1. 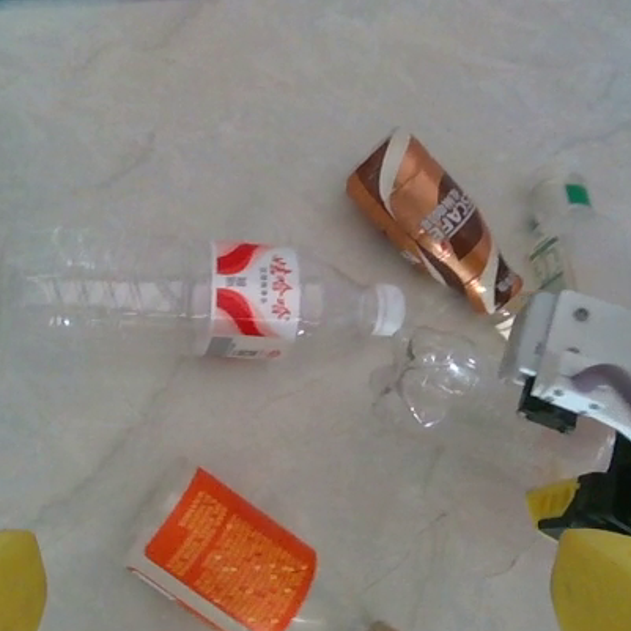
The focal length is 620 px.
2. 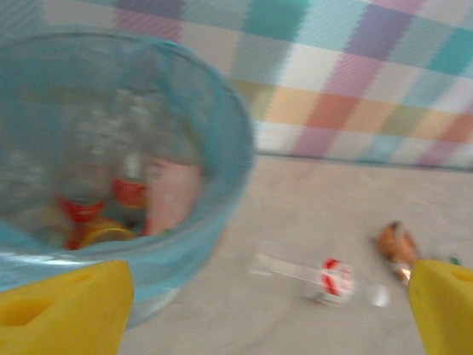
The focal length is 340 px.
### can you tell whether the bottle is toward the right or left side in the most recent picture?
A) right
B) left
A) right

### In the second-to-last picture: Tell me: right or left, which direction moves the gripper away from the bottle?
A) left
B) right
B) right

